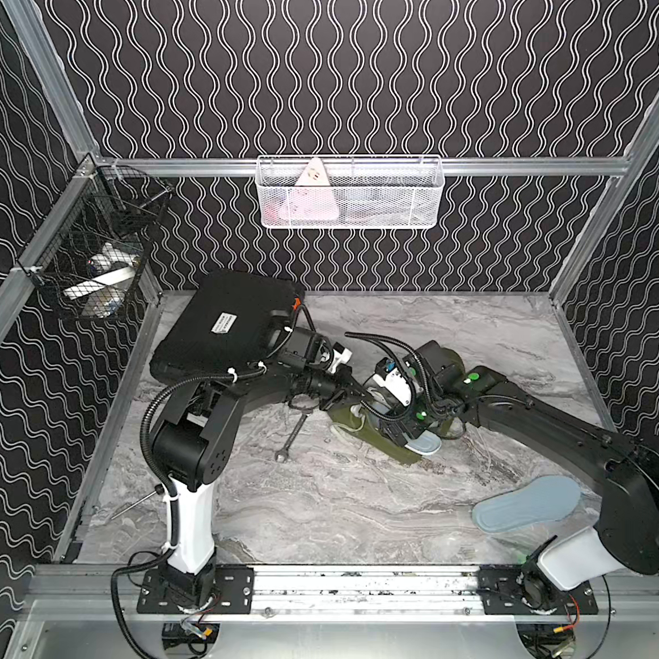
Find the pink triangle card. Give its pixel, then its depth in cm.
(312, 197), 88.1 cm
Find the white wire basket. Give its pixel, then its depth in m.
(363, 192), 1.302 m
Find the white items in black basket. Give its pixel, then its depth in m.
(111, 267), 0.868 m
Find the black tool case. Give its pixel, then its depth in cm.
(223, 331), 104.9 cm
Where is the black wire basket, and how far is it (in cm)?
(91, 250), 96.2 cm
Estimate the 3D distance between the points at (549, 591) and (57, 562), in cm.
90.6
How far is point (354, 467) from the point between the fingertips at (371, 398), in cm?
15.2
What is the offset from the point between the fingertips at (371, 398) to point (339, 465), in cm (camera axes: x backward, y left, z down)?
0.5, 6.8, 14.5
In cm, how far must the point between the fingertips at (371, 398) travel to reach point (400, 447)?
16.7
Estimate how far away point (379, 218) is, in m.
0.92
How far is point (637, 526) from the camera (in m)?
0.43
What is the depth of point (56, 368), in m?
0.84
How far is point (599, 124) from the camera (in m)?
0.89
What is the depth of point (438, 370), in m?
0.67
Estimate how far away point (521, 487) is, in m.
0.87
